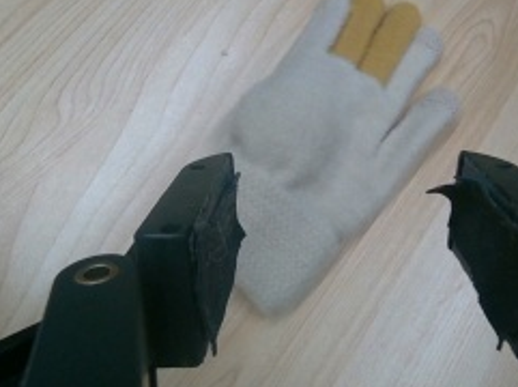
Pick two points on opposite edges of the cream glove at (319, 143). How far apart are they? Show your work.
Real size ≈ 9.0 cm
Edge pixels: (254, 89), (386, 200)
Size in pixels = √((386 − 254)² + (200 − 89)²) = 172 px
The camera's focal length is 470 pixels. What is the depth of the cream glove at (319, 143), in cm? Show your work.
Depth = focal length × real size / size in pixels = 470 × 9.0 / 172 = 24.6 cm
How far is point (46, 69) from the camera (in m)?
0.252
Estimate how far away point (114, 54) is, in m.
0.261
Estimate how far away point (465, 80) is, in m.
0.288
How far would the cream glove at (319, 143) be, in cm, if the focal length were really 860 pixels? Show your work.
Depth = focal length × real size / size in pixels = 860 × 9.0 / 172 = 45.0 cm
